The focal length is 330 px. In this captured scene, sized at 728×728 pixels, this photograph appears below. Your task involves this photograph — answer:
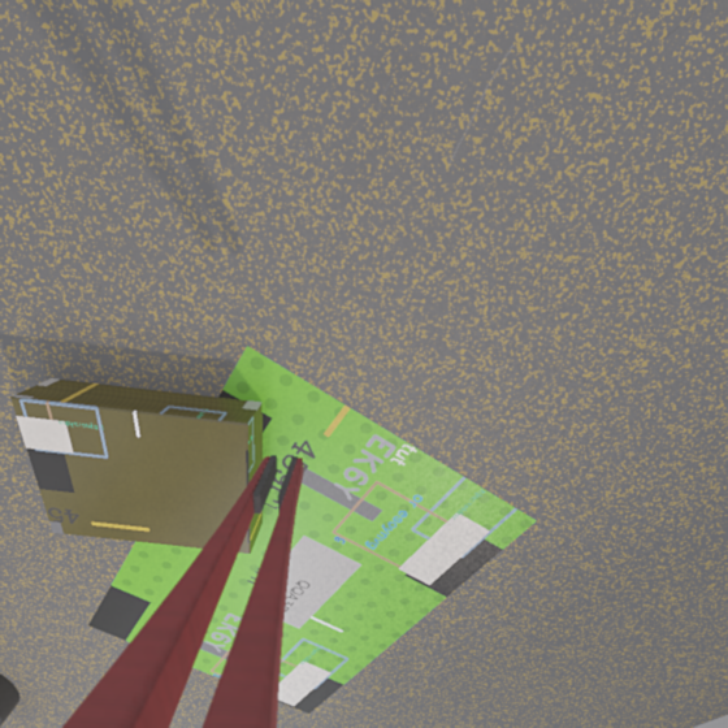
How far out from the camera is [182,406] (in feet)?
0.598

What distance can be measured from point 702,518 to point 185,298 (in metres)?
0.344

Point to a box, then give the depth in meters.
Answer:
(139, 460), 0.184 meters

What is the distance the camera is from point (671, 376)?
183 mm

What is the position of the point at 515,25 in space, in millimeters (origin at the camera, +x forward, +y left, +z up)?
(131, -59, 133)

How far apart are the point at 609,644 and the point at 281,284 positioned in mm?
368

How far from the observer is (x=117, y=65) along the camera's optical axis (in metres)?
0.140

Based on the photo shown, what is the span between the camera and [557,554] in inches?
9.18

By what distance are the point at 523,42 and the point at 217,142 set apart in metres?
0.133

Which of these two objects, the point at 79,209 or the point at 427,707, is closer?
the point at 79,209

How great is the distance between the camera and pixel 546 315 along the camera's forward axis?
0.566 feet

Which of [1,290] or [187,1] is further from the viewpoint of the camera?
[1,290]

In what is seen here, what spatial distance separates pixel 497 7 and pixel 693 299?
6.28 inches

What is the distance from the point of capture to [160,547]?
0.799 ft

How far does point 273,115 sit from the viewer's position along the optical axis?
0.145 meters

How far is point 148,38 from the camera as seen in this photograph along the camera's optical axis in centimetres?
13.7

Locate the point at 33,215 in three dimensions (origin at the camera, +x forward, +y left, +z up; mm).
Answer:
(163, 161, 72)

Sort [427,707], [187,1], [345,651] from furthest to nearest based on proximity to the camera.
[427,707] > [345,651] > [187,1]
